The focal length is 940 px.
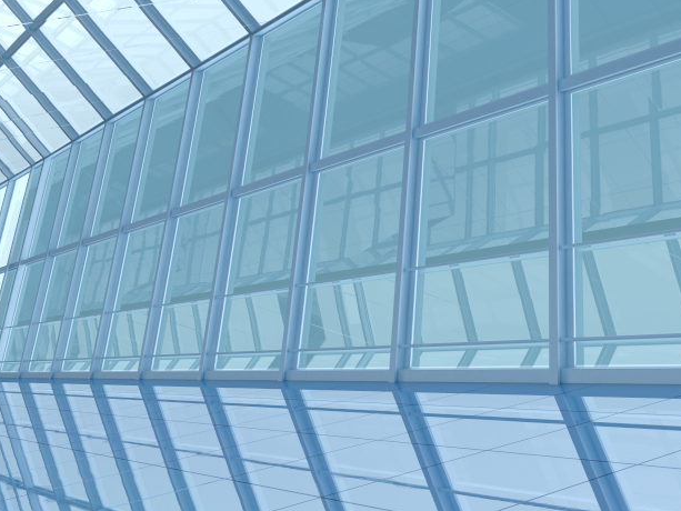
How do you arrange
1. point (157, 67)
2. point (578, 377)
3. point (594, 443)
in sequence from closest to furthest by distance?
1. point (594, 443)
2. point (578, 377)
3. point (157, 67)

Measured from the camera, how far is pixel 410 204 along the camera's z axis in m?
9.48

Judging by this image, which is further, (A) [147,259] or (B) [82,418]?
(A) [147,259]

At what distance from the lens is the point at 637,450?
15.8ft

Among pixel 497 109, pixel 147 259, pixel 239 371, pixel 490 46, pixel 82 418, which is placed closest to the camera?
pixel 497 109

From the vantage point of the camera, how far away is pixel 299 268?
11060mm

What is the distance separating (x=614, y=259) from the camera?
52.8m

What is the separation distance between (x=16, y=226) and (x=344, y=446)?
17.3 meters

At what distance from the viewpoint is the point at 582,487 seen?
426 cm

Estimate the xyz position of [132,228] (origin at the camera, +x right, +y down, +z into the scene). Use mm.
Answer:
(-3395, -434, 15837)

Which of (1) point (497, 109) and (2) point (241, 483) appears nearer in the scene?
(2) point (241, 483)

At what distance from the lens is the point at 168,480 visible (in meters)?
5.74

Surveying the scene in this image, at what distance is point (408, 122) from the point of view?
960 cm

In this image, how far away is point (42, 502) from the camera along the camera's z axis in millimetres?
5600

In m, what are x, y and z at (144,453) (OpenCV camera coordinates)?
(-1.31, 1.26, 6.88)

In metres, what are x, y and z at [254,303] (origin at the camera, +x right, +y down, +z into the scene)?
(-3.19, 1.67, 36.92)

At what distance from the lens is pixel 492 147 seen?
49575 mm

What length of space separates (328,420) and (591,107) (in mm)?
49238

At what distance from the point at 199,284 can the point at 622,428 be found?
101 feet

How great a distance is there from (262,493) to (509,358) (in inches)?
1737

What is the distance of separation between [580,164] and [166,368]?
27.9 meters

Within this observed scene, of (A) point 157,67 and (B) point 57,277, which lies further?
(B) point 57,277

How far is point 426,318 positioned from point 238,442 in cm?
3829
